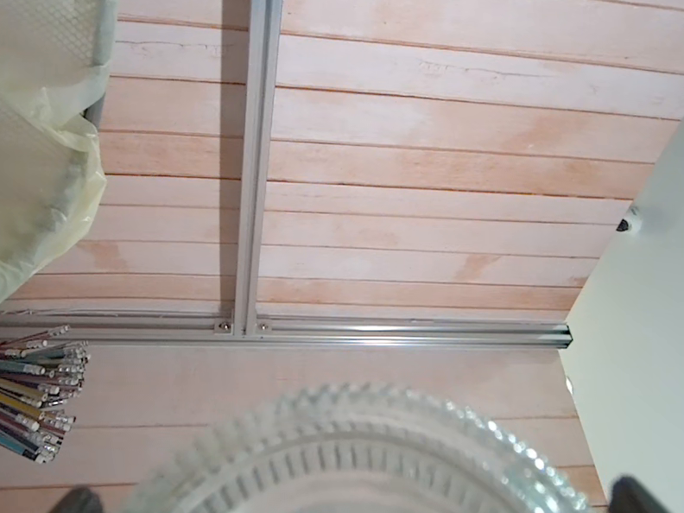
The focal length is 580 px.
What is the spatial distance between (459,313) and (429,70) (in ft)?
1.547

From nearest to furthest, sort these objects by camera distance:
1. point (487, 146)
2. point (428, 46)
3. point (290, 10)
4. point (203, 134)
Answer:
point (290, 10) → point (428, 46) → point (203, 134) → point (487, 146)

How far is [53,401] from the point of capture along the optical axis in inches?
24.31

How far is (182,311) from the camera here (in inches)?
35.90

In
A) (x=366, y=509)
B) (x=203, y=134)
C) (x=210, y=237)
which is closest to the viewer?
(x=366, y=509)

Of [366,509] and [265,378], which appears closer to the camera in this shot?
[366,509]

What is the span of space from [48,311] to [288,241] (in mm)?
362

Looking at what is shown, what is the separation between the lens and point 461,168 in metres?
0.766

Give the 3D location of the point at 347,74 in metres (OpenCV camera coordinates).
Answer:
(0.007, -0.193, 0.637)

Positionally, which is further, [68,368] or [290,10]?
[68,368]

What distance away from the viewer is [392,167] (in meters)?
0.749

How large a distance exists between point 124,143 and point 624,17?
587mm

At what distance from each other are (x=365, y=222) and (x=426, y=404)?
73.7 centimetres

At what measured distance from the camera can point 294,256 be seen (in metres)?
0.852

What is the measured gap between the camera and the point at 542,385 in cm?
99.4

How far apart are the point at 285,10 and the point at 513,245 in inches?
20.01

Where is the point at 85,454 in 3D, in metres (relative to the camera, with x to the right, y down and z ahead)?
(-0.331, 0.235, 0.806)

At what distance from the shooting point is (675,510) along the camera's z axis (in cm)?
218.9

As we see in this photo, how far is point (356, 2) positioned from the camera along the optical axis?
572 mm

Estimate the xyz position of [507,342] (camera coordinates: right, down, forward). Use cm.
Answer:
(28.6, 13.4, 101.3)

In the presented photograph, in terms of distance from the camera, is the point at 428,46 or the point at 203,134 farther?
the point at 203,134

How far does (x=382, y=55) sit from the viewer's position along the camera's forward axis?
0.624 m

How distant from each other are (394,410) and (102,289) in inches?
33.18
